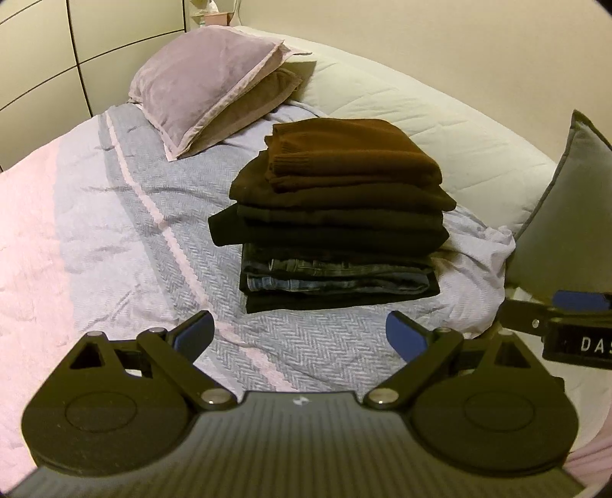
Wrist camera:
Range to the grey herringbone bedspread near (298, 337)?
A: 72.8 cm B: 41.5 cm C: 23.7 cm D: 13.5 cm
B
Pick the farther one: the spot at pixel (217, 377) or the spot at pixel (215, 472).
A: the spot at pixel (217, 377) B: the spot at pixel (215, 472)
A
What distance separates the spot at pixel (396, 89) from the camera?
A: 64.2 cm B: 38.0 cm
A
